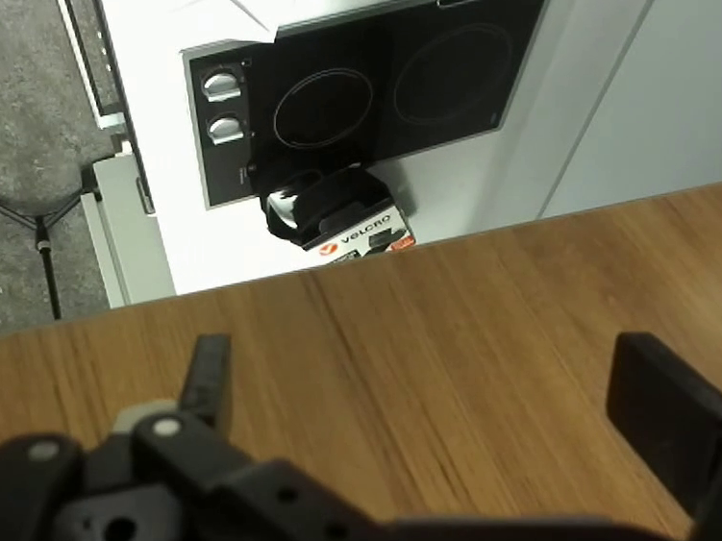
Prompt: Order the spot at 334,90 and the spot at 511,122 by distance to the camera: which is closest?
Response: The spot at 334,90.

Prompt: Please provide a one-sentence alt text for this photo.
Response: A view past dark gripper parts shows a brown wood-grain surface in front of a white counter with a black cooktop and a small box.

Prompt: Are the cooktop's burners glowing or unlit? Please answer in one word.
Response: Unlit

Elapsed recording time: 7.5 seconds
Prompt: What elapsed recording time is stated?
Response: The stated elapsed recording time is 7.5 seconds.

Prompt: More than 500 millimetres between the camera and the cooktop at 371,96?
Response: Yes.

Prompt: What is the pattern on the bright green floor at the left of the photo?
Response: The floor at the left is not bright green; it is a mottled grey.

